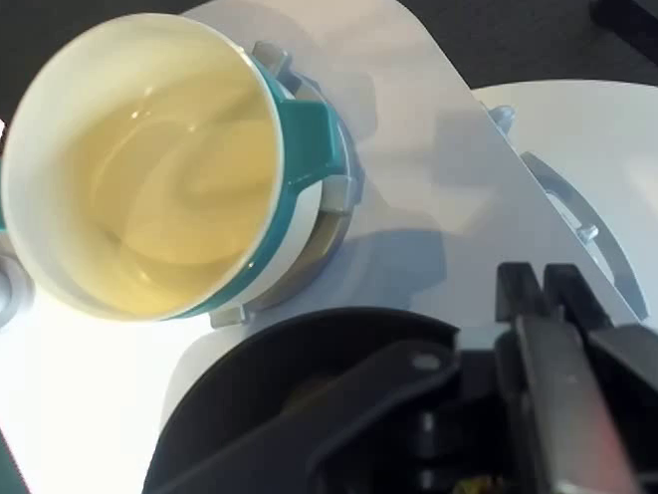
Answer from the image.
Question: How far back is the bowl near (x=239, y=390) relative to pixel (x=367, y=477), as seen by the camera? (Unit: millimetres)
Answer: I'd say 185 mm.

Question: Length of the straight line joining the bowl near (x=239, y=390) and pixel (x=551, y=12)? (Unit: millimetres)
Answer: My estimate is 1441 mm.

Question: Estimate how far pixel (x=497, y=207) lies from pixel (x=98, y=132) in the physical scene. (Unit: millimetres)
Answer: That's roughly 189 mm.

Question: which is nearer, pixel (x=98, y=132) or pixel (x=558, y=484)
Answer: Pretty sure it's pixel (x=558, y=484).

Question: Relative to the camera, is pixel (x=433, y=351) farther off than pixel (x=551, y=12)? Yes or no?
Answer: No.

